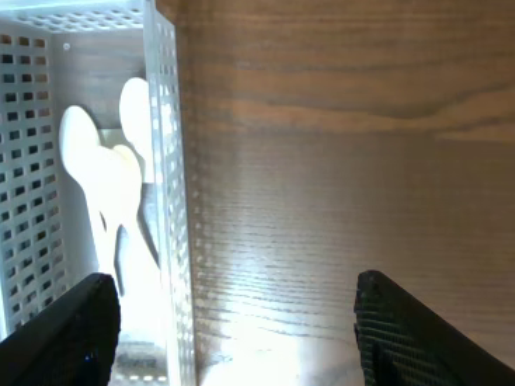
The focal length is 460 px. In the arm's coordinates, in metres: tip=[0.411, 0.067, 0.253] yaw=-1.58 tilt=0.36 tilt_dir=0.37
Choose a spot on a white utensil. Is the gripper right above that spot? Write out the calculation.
White utensil: at (135, 108)
Where the gripper would land: (277, 154)
Gap right in the image: about -0.108 m
Gap up in the image: about 0.035 m
Image right, in the arm's axes = (cos(yaw), sin(yaw)) = (cos(-1.58), sin(-1.58)) = (-0.009, -1.000)
Image up, in the arm's axes = (-sin(yaw), cos(yaw)) = (1.000, -0.009)
Move = gap right * image right + gap up * image up = -0.108 * (-0.009, -1.000) + 0.035 * (1.000, -0.009) = (0.036, 0.108) m
Goal = tip + move = (0.411, 0.067) + (0.036, 0.108) = (0.447, 0.175) m
Length of the move = sqrt(0.036^2 + 0.108^2) = 0.114 m
Lined up (within 0.02 m)? 0.114 >= 0.02, so no
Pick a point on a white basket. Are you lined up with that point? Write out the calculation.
White basket: at (59, 45)
Where the gripper would land: (277, 154)
Gap right in the image: about -0.175 m
Gap up in the image: about 0.085 m
Image right, in the arm's axes = (cos(yaw), sin(yaw)) = (cos(-1.58), sin(-1.58)) = (-0.009, -1.000)
Image up, in the arm's axes = (-sin(yaw), cos(yaw)) = (1.000, -0.009)
Move = gap right * image right + gap up * image up = -0.175 * (-0.009, -1.000) + 0.085 * (1.000, -0.009) = (0.087, 0.174) m
Goal = tip + move = (0.411, 0.067) + (0.087, 0.174) = (0.498, 0.241) m
Length of the move = sqrt(0.087^2 + 0.174^2) = 0.195 m
Lined up (within 0.02 m)? 0.195 >= 0.02, so no
